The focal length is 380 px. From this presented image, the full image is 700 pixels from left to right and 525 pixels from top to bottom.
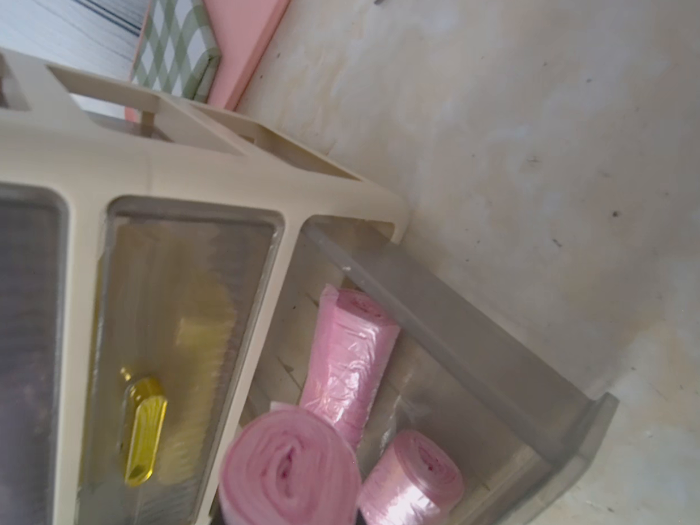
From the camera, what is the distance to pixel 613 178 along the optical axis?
156 mm

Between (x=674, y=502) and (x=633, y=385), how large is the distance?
0.120 ft

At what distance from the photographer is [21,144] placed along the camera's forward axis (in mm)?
82

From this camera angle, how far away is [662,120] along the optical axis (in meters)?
0.147

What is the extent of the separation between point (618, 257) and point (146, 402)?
0.179m

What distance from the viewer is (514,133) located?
0.178 meters

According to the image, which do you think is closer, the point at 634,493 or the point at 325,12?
the point at 634,493

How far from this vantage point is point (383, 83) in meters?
0.222

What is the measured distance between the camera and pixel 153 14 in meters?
0.383

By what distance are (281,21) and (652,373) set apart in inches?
11.19

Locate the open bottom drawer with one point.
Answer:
(512, 367)

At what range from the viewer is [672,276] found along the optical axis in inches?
5.74

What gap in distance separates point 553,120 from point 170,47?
352 millimetres

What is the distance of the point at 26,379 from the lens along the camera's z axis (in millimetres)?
103

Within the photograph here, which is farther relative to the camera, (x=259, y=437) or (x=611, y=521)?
(x=611, y=521)

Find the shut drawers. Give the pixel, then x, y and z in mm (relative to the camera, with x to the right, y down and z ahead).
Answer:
[188, 285], at (-57, 8, 126)

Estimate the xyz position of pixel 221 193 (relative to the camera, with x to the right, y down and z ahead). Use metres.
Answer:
(-0.042, -0.020, 0.118)

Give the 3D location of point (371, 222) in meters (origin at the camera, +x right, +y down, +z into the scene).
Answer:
(0.009, -0.018, 0.198)

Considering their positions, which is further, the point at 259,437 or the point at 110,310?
the point at 110,310
